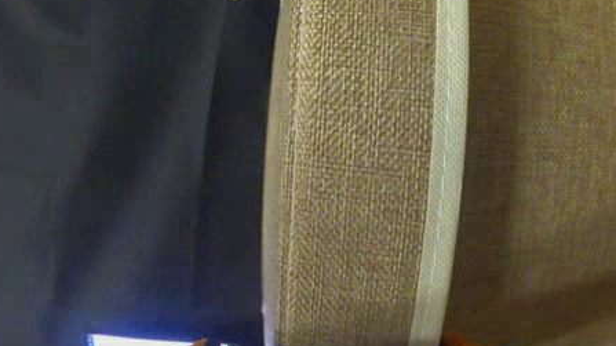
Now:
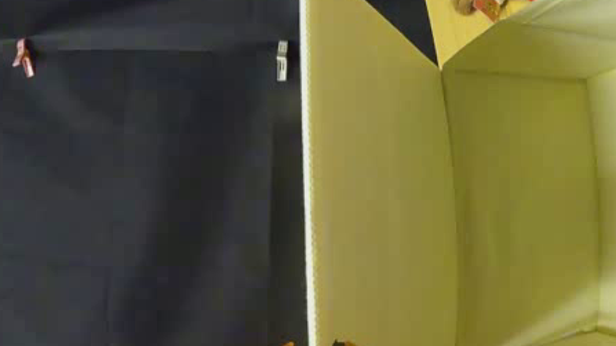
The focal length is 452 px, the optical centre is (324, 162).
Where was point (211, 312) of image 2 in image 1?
[143, 221]
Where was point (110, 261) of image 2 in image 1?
[57, 168]
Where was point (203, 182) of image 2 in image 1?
[146, 96]
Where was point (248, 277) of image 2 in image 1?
[180, 190]
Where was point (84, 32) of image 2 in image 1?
out of view
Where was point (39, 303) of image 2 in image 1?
out of view
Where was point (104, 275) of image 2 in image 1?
[50, 181]
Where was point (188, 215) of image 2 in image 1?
[130, 127]
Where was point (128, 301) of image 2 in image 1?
[70, 206]
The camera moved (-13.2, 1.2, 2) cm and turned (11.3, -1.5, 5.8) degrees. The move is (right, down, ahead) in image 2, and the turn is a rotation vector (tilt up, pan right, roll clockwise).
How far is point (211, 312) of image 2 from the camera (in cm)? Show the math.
Same point in image 1: (143, 221)
Lens distortion: too large to triangulate
Depth by eye ≈ 102.5 cm
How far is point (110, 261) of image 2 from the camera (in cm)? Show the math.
Same point in image 1: (57, 168)
Lens distortion: too large to triangulate
Depth by eye ≈ 102.0 cm
